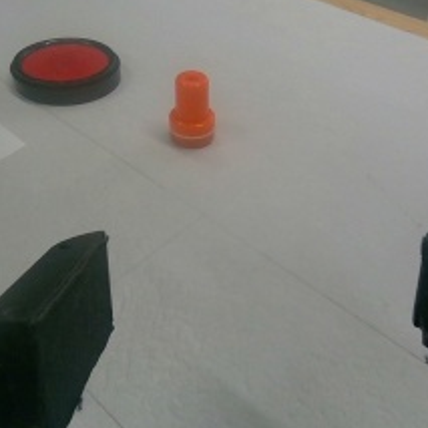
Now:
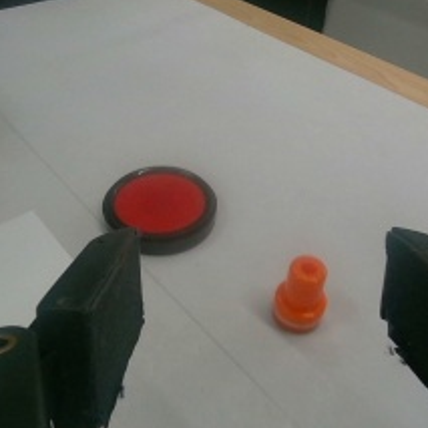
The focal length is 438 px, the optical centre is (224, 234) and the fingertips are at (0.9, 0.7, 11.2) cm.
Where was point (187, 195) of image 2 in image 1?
[92, 57]
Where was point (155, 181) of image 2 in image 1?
[62, 49]
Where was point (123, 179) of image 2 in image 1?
[29, 48]
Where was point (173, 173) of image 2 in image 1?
[79, 43]
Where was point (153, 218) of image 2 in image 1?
[59, 73]
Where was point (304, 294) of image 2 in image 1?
[191, 101]
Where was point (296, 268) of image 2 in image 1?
[181, 79]
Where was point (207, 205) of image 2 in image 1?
[111, 63]
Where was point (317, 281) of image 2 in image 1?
[201, 86]
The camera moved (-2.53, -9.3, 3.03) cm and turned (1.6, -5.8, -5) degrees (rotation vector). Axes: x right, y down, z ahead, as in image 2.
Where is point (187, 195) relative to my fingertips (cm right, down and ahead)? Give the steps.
Match in image 1: (92, 57)
Lens distortion: small
With the camera's turn undone = (92, 57) rotated by (-1.6, 5.8, 5) degrees = (155, 66)
Shift in y = 66 - 195 = -129 px
Pixels from centre = 66 - 234 = -168 px
Depth = (focal length * move down - pixels from centre * move ahead) / shift = (438 * (-9.3) - (-168) * 3.03) / (-129) = (-4073.4 - (-509.04)) / (-129) = -3564.36 / (-129) = 27.6 cm
Right of the camera = (x - centre x) * depth / focal length = (187 - 224) * 27.6 / 438 = -2.3 cm
Down from the camera = (y - centre y) * depth / focal length = (195 - 234) * 27.6 / 438 = -2.5 cm
From the fingertips = (right, down, depth) - fingertips = (-2.3, -2.5, 27.6) - (0.9, 0.7, 11.2) = (-3.2, -3.2, 16.4) cm
If I closed now, would that point be between the fingertips? no
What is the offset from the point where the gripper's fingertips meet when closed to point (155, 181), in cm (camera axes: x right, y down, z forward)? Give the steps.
Match in image 1: (62, 49)
Lens distortion: small
With the camera's turn undone = (62, 49) rotated by (-1.6, 5.8, 5) degrees = (128, 57)
Shift in y = 57 - 181 = -124 px
Pixels from centre = 57 - 234 = -177 px
Depth = (focal length * move down - pixels from centre * move ahead) / shift = (438 * (-9.3) - (-177) * 3.03) / (-124) = (-4073.4 - (-536.31)) / (-124) = -3537.09 / (-124) = 28.5 cm
Right of the camera = (x - centre x) * depth / focal length = (155 - 224) * 28.5 / 438 = -4.5 cm
Down from the camera = (y - centre y) * depth / focal length = (181 - 234) * 28.5 / 438 = -3.4 cm
From the fingertips = (right, down, depth) - fingertips = (-4.5, -3.4, 28.5) - (0.9, 0.7, 11.2) = (-5.4, -4.1, 17.3) cm
If I closed now, would that point be between the fingertips? no
